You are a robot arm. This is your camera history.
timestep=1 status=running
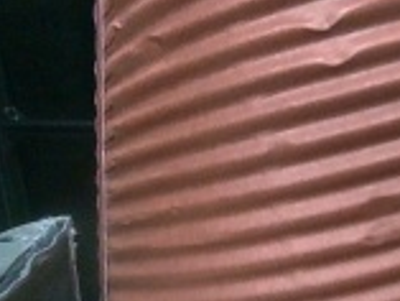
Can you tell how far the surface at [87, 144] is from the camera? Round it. 1.4 meters.
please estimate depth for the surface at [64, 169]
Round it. 1.5 meters.
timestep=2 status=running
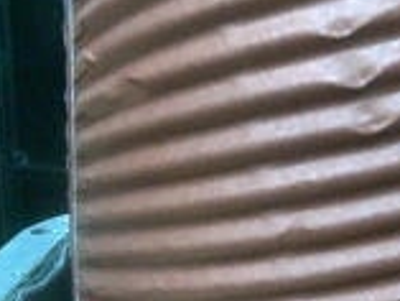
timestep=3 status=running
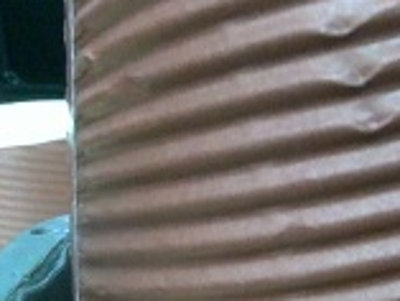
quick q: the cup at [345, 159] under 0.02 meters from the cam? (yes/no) No.
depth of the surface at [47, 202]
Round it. 0.2 meters.
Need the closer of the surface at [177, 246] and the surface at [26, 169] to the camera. The surface at [177, 246].
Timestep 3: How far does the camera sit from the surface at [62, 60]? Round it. 1.5 meters.
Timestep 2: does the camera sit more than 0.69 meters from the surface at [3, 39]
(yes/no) Yes.
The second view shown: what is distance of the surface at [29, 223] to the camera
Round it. 1.6 meters.
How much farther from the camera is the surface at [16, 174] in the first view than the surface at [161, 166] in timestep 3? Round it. 1.4 meters.
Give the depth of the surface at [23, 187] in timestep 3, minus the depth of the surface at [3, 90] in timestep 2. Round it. -1.3 meters.
